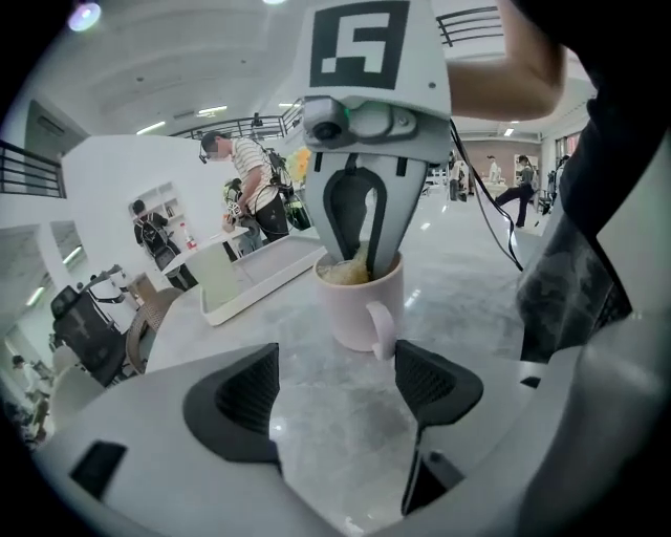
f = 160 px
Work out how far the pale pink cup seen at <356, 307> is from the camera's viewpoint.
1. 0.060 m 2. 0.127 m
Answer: 2
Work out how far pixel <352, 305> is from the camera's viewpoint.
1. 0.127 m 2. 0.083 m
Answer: 1
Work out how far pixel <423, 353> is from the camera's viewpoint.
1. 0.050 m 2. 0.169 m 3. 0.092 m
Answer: 1
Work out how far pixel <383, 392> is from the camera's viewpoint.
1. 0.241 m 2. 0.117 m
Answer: 2
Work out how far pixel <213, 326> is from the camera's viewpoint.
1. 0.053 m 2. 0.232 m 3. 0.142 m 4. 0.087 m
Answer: 2
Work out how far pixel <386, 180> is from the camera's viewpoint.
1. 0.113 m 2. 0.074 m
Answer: 1
